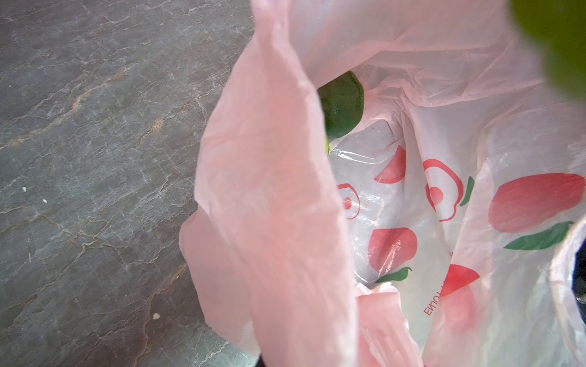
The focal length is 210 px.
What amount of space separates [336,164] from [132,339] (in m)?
0.285

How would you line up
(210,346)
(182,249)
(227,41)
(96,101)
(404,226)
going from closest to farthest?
(210,346) → (182,249) → (404,226) → (96,101) → (227,41)

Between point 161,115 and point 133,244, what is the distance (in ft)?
0.524

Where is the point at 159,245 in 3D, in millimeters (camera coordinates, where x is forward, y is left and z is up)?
(233, 149, -67)

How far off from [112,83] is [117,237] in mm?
207

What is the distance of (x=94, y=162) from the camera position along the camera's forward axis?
256 mm

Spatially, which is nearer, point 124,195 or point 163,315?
point 163,315

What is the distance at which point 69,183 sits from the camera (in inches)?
9.68

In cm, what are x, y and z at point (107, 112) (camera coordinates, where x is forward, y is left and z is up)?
(27.8, 24.8, 8.7)

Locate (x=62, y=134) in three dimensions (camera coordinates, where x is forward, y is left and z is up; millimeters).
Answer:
(263, 293, 57)

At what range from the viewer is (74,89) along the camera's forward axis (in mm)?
285

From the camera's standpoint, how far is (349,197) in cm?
26.6

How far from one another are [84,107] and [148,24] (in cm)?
16.0

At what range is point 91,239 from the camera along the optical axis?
22.9cm

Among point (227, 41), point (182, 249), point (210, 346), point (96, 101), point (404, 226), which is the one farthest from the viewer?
point (227, 41)

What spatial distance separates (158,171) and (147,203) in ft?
0.129

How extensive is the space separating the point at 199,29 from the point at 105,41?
0.458 feet

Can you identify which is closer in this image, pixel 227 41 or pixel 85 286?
pixel 85 286

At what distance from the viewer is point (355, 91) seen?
0.800 ft

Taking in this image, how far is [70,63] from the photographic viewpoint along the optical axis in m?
0.297

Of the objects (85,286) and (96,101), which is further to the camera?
(96,101)

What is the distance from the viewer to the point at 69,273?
0.715ft

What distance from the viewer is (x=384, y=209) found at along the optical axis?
264mm
